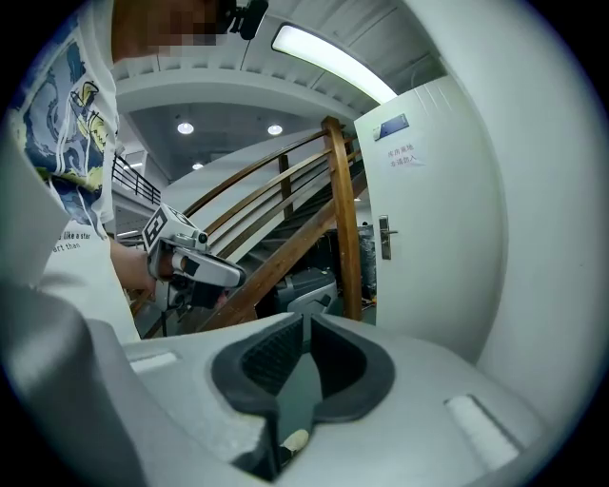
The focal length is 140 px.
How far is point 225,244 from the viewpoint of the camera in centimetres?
204.9

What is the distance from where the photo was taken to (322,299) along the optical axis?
3.792 feet

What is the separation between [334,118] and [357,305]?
2.14m

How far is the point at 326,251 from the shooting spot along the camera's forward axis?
1.91 m

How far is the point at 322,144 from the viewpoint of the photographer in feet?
9.48

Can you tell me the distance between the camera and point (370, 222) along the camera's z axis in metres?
3.33

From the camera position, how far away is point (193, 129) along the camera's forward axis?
1.59 m

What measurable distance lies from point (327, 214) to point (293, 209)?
1292 mm

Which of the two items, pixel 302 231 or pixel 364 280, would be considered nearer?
pixel 302 231

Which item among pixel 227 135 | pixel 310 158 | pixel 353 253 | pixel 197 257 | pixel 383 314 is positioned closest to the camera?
pixel 197 257

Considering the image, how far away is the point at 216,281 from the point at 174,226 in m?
0.11

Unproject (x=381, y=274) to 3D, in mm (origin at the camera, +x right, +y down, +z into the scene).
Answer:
(602, 253, 1063)

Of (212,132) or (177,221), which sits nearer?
(177,221)

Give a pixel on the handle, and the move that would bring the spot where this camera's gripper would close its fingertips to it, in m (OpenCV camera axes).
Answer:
(383, 237), offset (0.593, -0.095, 0.897)

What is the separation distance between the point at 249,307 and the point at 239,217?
1580 mm

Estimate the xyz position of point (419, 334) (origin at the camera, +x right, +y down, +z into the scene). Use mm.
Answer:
(858, 694, 812)

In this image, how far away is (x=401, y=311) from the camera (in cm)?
93.9

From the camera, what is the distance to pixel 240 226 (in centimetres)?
217.0
